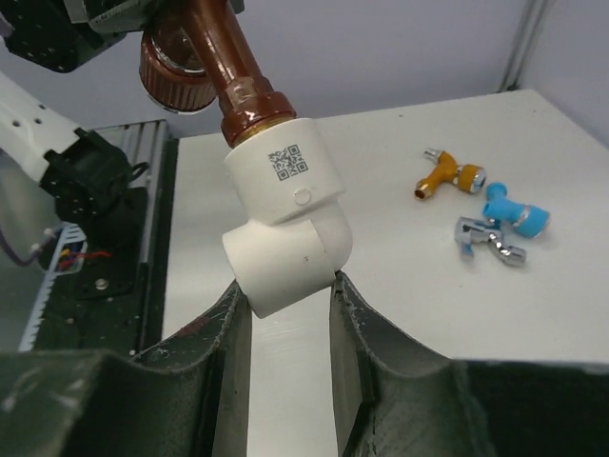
1. Shifting my gaze from the light blue faucet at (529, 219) to the white elbow fitting in this shot, do my eyes move left or right?
left
2. If you push the light blue faucet toward the centre of the photo, on which side of it are you, left or right?
right
3. Sorting objects by depth in ascending order, with depth measured from the camera, which comes last, the light blue faucet or the white elbow fitting?
the light blue faucet
